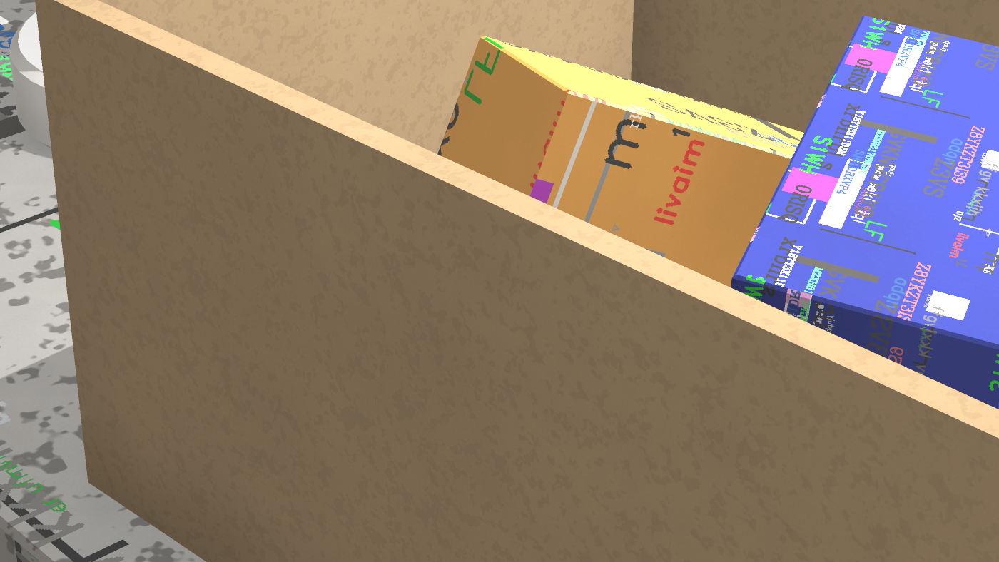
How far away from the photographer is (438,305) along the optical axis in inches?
21.63

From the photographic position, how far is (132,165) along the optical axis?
627 millimetres

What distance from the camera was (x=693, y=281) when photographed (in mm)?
489

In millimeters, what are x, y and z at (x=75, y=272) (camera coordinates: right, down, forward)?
(-128, -3, 672)

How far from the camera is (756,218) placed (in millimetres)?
647

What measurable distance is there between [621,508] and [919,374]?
9.7cm

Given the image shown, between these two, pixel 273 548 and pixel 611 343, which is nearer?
pixel 611 343

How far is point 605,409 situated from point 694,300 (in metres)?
0.05

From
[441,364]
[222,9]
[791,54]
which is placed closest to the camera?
[441,364]

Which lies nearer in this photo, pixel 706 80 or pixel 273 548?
pixel 273 548

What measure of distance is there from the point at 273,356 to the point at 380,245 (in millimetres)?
69

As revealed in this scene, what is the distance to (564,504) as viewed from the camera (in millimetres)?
543

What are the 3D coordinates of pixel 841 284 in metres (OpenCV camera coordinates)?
(0.079, 0.001, 0.514)

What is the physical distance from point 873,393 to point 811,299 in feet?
0.19

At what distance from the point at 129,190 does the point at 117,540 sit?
121 millimetres

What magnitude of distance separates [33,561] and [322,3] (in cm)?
19.6

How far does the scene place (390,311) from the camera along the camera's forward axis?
0.56 m

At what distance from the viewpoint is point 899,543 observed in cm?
46.6

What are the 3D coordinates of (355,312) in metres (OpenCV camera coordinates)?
(-0.037, 0.008, 0.576)

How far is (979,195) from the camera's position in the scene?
1.777 feet

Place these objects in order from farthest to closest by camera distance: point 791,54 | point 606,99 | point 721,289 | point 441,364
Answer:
1. point 791,54
2. point 606,99
3. point 441,364
4. point 721,289

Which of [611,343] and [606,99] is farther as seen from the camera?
[606,99]

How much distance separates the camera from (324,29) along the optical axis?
70.7 cm
